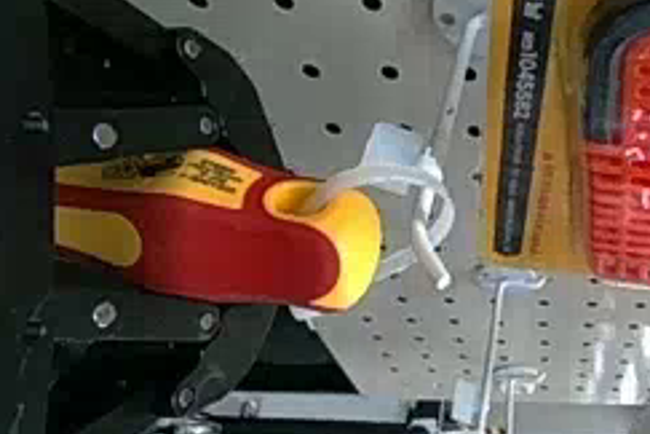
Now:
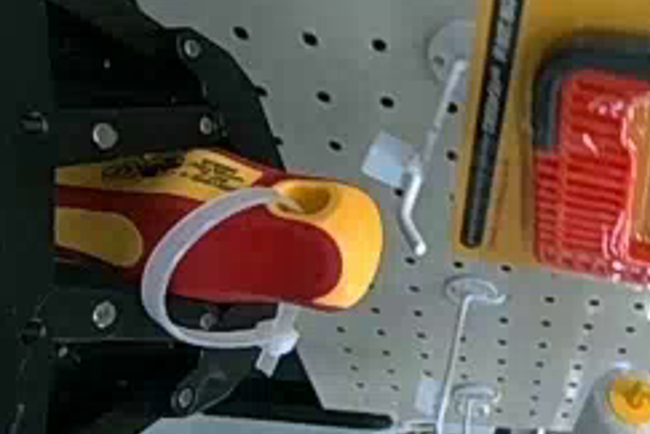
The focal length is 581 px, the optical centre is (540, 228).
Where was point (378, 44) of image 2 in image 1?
[370, 1]
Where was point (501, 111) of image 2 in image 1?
[539, 86]
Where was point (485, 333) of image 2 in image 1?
[524, 316]
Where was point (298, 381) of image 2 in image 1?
[327, 364]
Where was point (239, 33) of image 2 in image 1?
[197, 0]
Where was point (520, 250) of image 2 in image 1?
[569, 254]
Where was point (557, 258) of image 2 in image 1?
[619, 269]
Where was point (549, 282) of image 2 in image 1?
hidden
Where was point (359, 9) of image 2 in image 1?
out of view
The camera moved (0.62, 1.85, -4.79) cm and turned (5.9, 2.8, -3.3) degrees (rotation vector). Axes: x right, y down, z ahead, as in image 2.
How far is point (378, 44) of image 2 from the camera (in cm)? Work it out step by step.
Same point in image 1: (370, 1)
Lens distortion: small
Corrected for the turn = (370, 1) rotated by (-5.9, -2.8, 3.3) degrees = (357, 55)
Parallax in x = 357 − 378 = -21 px
Pixels from centre = 357 − 540 = -183 px
Depth = (focal length × move right − pixels from centre × move ahead) / parallax = (581 × 0.62 − (-183) × (-4.79)) / (-21) = (360.22 − 876.57) / (-21) = -516.35 / (-21) = 24.6 cm
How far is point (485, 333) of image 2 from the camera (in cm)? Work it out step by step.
Same point in image 1: (524, 316)
Lens distortion: small
Corrected for the turn = (524, 316) rotated by (-5.9, -2.8, 3.3) degrees = (488, 377)
Parallax in y = 377 − 333 = 44 px
Pixels from centre = 377 − 228 = 149 px
Depth = (focal length × move down − pixels from centre × move ahead) / parallax = (581 × 1.85 − 149 × (-4.79)) / 44 = (1074.85 − (-713.71)) / 44 = 1788.56 / 44 = 40.6 cm
